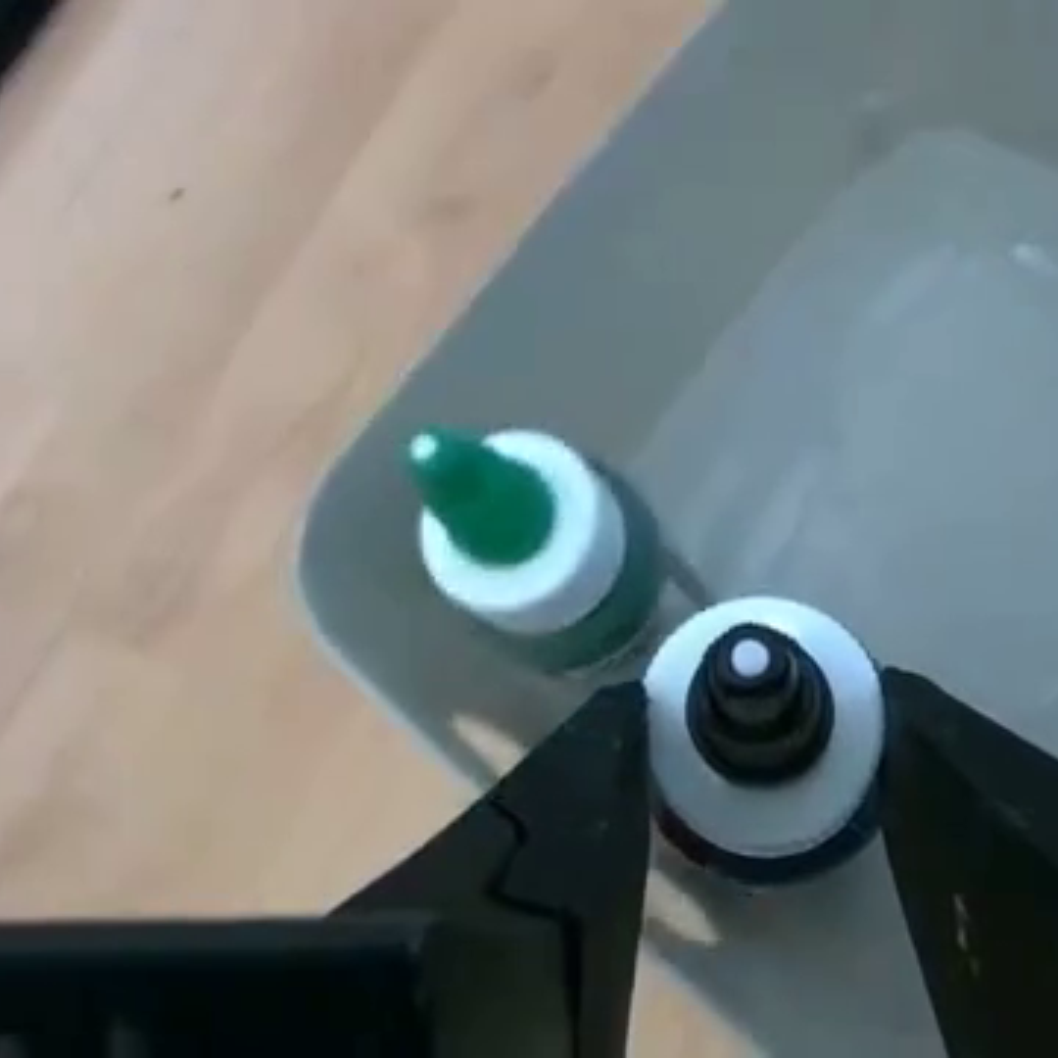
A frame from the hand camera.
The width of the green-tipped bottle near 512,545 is 26 millimeters.
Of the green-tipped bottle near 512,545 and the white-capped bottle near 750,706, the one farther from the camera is the green-tipped bottle.
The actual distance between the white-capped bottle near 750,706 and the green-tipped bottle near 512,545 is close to 45 millimeters.
